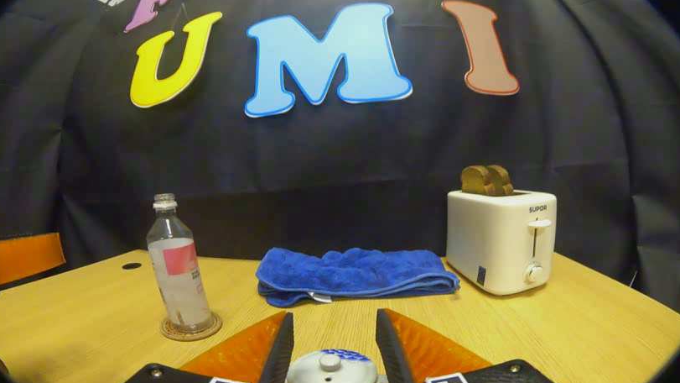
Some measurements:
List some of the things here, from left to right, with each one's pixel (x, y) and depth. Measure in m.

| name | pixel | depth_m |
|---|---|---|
| yellow letter U | [146, 90] | 0.595 |
| clear plastic bottle | [171, 249] | 0.264 |
| blue towel | [285, 277] | 0.426 |
| blue letter M | [358, 33] | 0.491 |
| brown letter I | [489, 73] | 0.473 |
| white toaster | [505, 245] | 0.300 |

